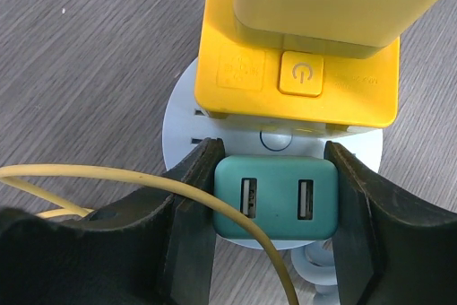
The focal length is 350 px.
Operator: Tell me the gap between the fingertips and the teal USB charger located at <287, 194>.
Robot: Close to 4.0 centimeters.
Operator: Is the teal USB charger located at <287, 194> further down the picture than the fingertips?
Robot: Yes.
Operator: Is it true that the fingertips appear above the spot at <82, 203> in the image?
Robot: Yes.
